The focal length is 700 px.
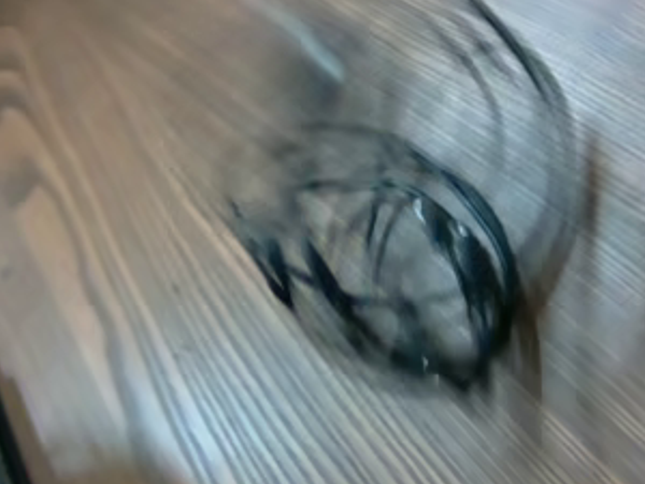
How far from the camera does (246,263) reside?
0.40 m

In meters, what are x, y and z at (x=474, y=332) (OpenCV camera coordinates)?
(0.065, 0.039, 0.304)

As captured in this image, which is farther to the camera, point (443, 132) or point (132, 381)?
point (132, 381)

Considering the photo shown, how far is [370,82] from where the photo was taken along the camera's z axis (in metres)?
0.39

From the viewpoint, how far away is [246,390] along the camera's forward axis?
1.203 feet

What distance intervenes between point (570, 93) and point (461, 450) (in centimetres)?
16.4

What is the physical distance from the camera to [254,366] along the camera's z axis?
1.208ft

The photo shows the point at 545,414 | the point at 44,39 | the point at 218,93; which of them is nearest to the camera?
the point at 545,414

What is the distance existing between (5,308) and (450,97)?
1.247 feet

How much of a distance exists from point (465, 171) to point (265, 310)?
12.8 centimetres

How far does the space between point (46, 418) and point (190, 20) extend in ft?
0.98

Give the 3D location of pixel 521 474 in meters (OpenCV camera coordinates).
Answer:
(0.078, 0.091, 0.272)

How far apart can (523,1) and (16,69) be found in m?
0.50

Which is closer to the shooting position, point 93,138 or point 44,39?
point 93,138

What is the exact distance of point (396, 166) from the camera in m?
0.36

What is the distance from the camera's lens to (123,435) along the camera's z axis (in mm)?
410

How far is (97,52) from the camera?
22.71 inches

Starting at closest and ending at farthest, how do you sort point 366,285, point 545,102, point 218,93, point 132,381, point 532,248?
1. point 532,248
2. point 545,102
3. point 366,285
4. point 132,381
5. point 218,93

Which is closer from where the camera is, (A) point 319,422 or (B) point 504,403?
(B) point 504,403

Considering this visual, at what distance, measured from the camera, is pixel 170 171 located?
1.532 ft

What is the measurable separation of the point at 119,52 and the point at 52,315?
8.51 inches

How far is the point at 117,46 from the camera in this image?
1.847 ft

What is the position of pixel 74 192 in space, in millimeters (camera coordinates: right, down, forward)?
(-191, -38, 530)
